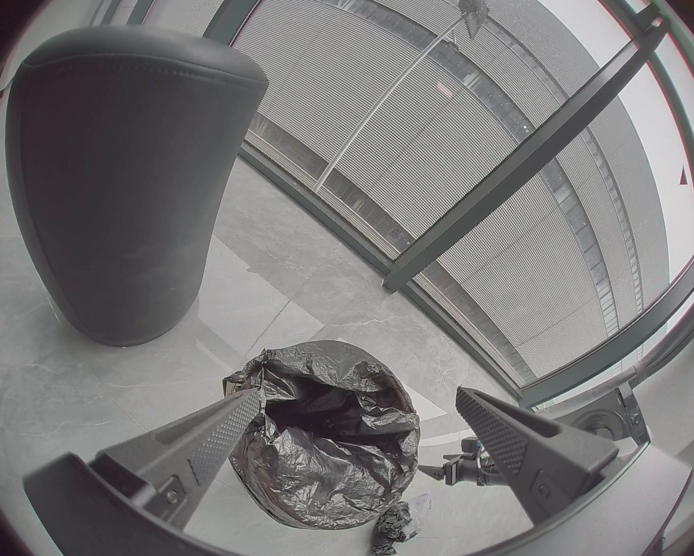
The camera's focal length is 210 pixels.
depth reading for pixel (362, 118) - 74.1 centimetres
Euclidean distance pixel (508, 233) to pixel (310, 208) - 89.9 centimetres
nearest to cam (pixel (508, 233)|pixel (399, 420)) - pixel (399, 420)
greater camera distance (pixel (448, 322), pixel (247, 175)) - pixel (448, 322)
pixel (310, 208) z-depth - 94.2 centimetres
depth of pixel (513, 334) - 99.8 centimetres
